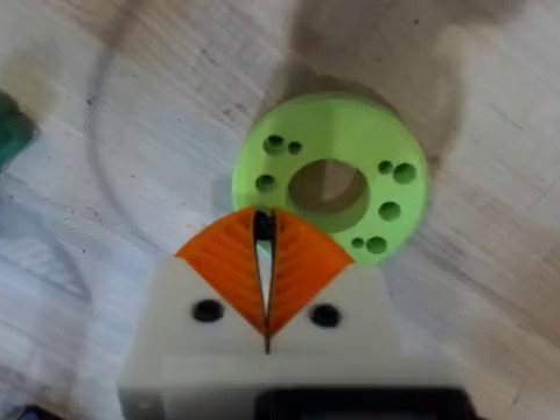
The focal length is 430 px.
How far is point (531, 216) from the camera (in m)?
0.21
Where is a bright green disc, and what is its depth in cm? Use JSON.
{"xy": [327, 126], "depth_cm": 18.0}
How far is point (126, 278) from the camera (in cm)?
25.2
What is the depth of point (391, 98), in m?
0.19
